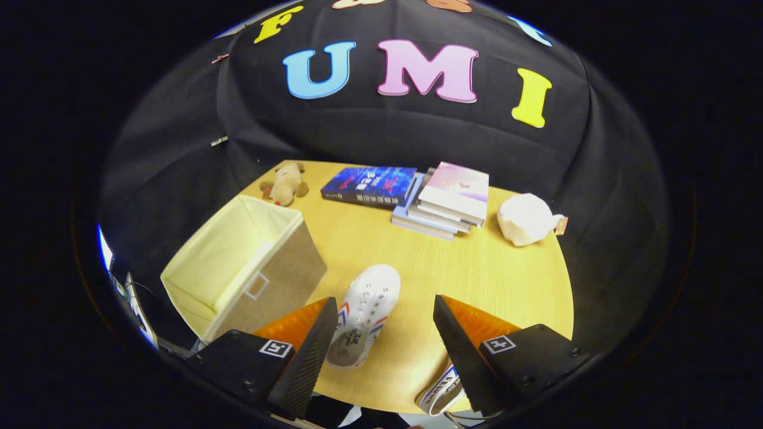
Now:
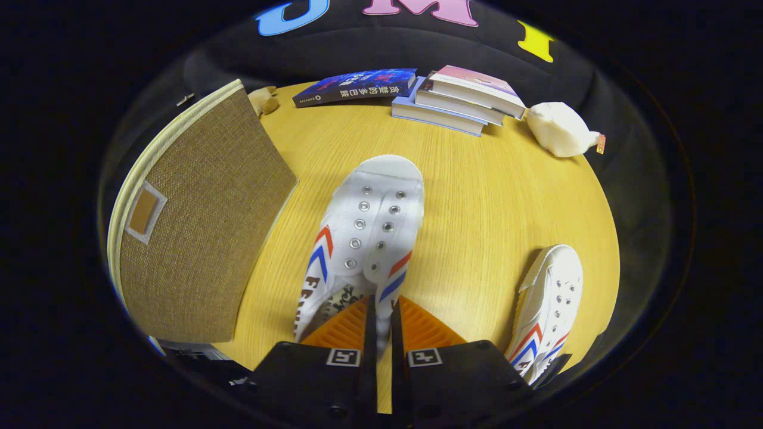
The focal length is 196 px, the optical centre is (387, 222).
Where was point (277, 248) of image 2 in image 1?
hidden
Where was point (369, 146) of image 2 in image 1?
[374, 248]
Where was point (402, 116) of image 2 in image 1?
[399, 223]
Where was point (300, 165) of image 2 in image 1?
[329, 257]
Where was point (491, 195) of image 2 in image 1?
[447, 285]
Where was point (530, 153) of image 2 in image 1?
[491, 247]
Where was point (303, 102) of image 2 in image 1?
[328, 196]
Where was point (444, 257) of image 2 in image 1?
[409, 322]
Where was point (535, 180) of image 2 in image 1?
[487, 271]
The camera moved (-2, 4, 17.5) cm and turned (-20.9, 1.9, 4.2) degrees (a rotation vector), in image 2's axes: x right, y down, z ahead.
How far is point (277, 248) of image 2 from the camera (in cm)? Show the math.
Match in image 1: hidden, so can't triangulate
Depth ≈ 20.1 cm
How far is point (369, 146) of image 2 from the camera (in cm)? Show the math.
Match in image 1: (374, 248)
Lens distortion: too large to triangulate
Depth ≈ 27.8 cm
